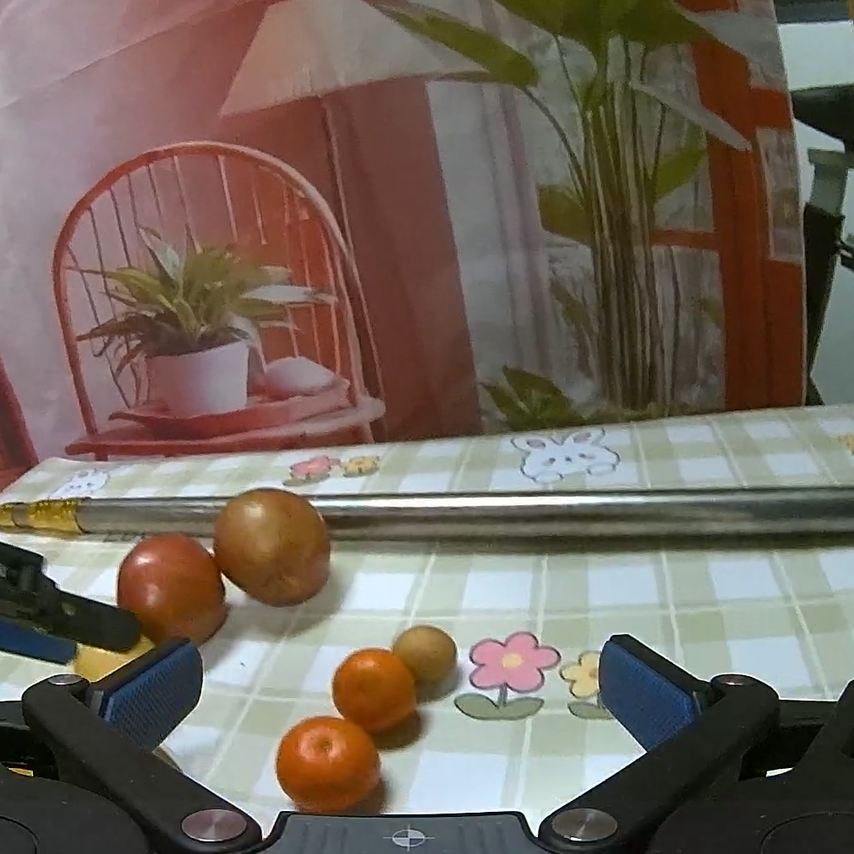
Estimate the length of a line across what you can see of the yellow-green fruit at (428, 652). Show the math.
Real span ≈ 2.7 cm
Edge pixels: (408, 629), (448, 675)
Span in pixels = sqrt((448 - 408)^2 + (675 - 629)^2) = 61 px
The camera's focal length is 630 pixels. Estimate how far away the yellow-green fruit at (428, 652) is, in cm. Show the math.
Depth = focal length * real span / span in pixels = 630 * 2.7 / 61 = 27.9 cm
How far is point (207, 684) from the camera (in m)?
0.300
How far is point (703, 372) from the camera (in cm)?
62.5
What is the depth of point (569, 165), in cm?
55.9
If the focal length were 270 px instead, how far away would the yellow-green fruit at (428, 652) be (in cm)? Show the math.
Depth = focal length * real span / span in pixels = 270 * 2.7 / 61 = 12.0 cm
